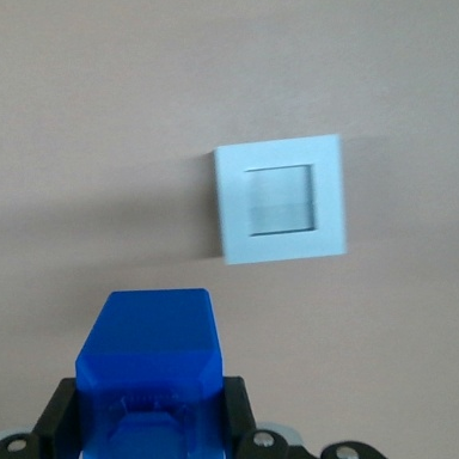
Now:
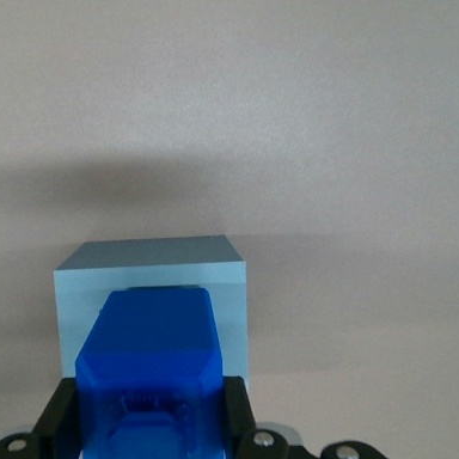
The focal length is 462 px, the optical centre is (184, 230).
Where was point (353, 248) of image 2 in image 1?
[403, 147]
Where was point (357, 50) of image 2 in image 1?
[400, 4]
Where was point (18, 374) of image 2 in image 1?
[165, 249]
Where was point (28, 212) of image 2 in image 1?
[171, 131]
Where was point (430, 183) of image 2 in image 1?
[458, 97]
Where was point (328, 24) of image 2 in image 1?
out of view
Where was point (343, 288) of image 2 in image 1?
[397, 177]
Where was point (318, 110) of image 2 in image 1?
[373, 49]
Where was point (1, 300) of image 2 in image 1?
[153, 196]
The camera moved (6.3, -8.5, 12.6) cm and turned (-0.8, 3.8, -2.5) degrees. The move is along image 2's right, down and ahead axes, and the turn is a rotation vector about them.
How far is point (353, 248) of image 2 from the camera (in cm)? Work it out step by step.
Same point in image 1: (403, 147)
Lens distortion: small
Without the rotation = (403, 147) rotated by (0.8, -3.8, 2.5) degrees = (370, 152)
Parallax in y = 152 - 248 = -96 px
Pixels from centre = 152 - 230 = -78 px
Depth = (focal length · move down - pixels from centre · move ahead) / parallax = (462 · (-8.5) - (-78) · 12.6) / (-96) = (-3927 - (-982.8)) / (-96) = -2944.2 / (-96) = 30.7 cm
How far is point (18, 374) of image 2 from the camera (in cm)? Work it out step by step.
Same point in image 1: (165, 249)
Lens distortion: small
Without the rotation = (165, 249) rotated by (0.8, -3.8, 2.5) degrees = (134, 241)
Parallax in y = 241 - 374 = -133 px
Pixels from centre = 241 - 230 = 11 px
Depth = (focal length · move down - pixels from centre · move ahead) / parallax = (462 · (-8.5) - 11 · 12.6) / (-133) = (-3927 - 138.6) / (-133) = -4065.6 / (-133) = 30.6 cm
